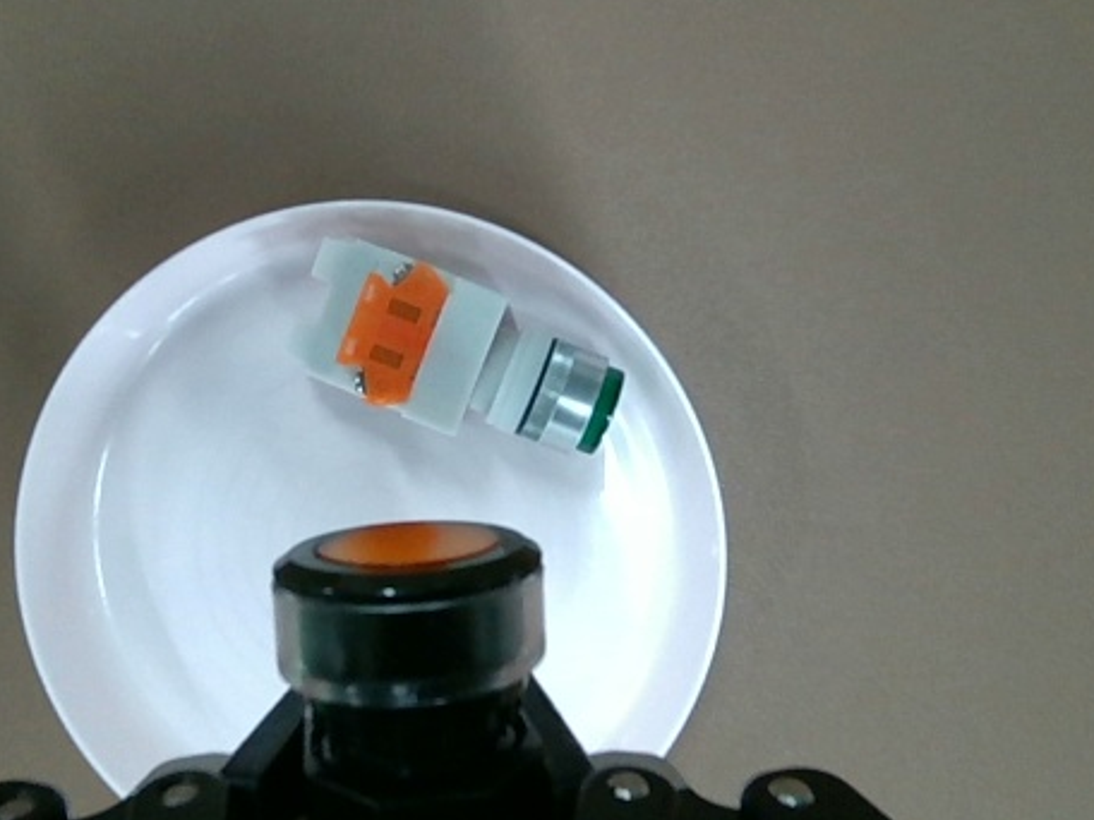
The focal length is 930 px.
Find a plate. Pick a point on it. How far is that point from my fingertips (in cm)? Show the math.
Where the fingertips would meet: at (419, 708), depth ≈ 16.4 cm
Plate: at (190, 451), depth ≈ 25.6 cm
Forward = object depth − fingertip depth = 25.6 − 16.4 = 9.2 cm
Right of the fingertips ≈ -6.9 cm
Down from the fingertips ≈ -3.7 cm
Straight-line distance = √(forward² + right² + down²) = √(9.2² + (-6.9)² + (-3.7)²) = 12.1 cm
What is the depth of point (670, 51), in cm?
24.7
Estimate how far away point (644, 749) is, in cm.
24.7
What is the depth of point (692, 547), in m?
0.244
